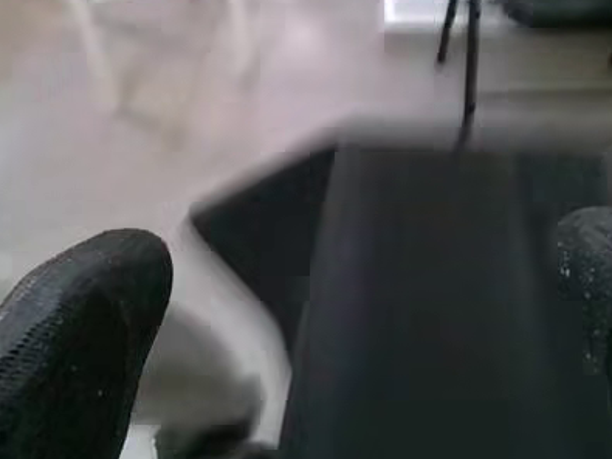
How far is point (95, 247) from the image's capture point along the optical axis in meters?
0.10

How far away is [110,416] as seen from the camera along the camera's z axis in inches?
3.24

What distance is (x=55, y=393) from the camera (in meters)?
0.07

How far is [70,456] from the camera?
7.1cm

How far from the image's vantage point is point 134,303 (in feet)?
0.29

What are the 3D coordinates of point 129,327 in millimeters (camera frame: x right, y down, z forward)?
(-24, 13, 87)

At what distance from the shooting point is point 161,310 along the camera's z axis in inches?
3.92

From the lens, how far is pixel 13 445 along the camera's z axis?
6.1 cm

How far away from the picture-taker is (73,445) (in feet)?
0.23

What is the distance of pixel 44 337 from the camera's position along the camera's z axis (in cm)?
6.8
